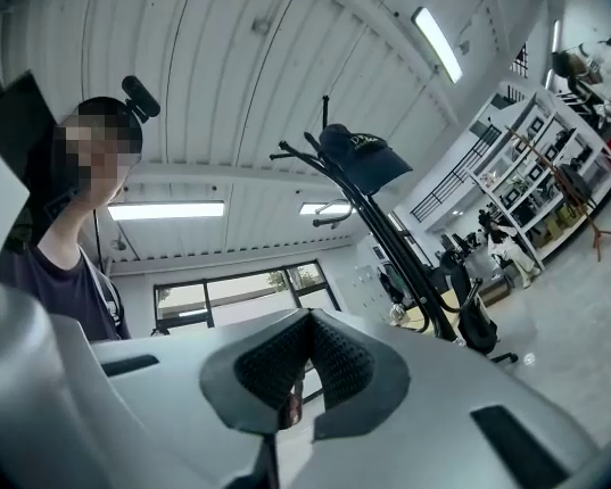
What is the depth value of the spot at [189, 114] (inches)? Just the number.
42.2
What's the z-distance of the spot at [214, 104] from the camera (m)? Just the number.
1.097
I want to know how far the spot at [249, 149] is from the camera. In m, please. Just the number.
1.610
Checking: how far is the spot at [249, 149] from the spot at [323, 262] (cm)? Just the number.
314.8
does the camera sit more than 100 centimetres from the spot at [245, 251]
Yes.
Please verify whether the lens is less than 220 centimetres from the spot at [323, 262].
No.
